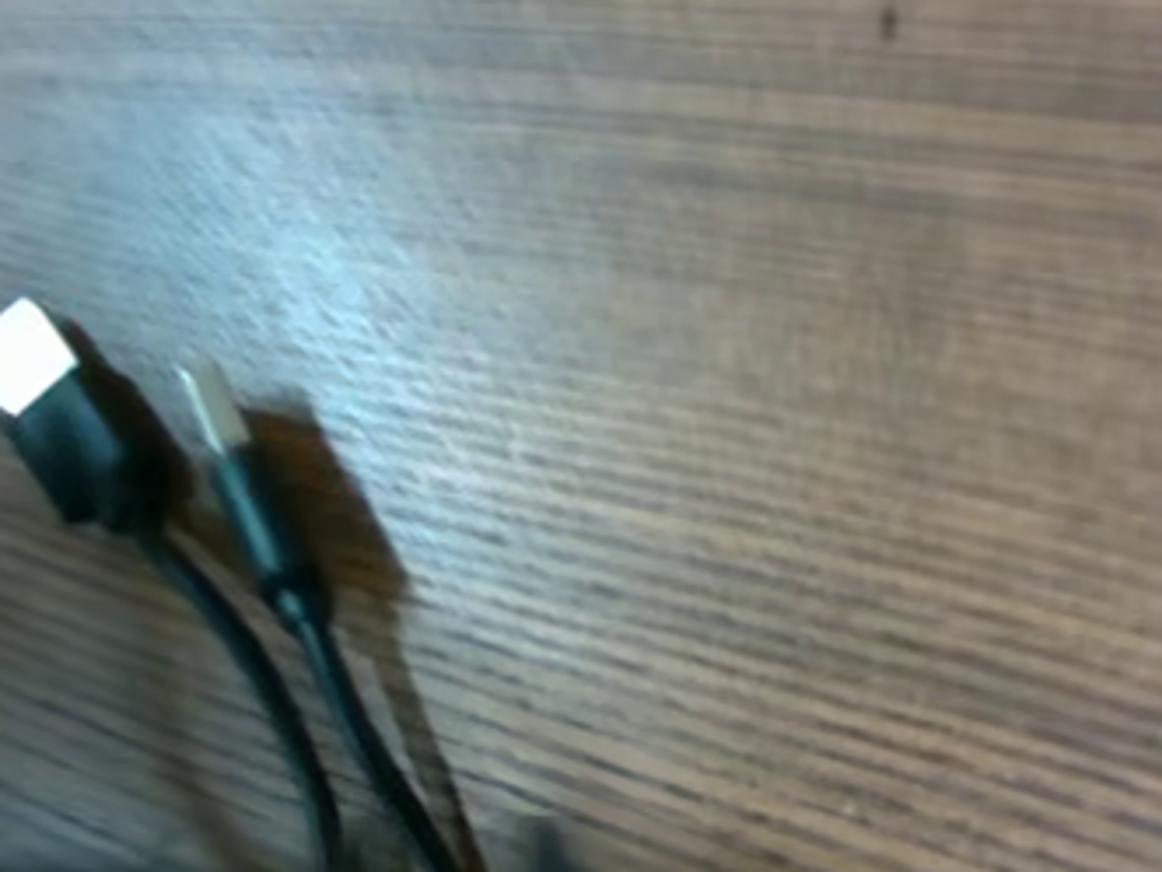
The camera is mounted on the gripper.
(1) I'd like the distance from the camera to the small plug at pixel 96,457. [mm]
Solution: The depth is 139 mm.
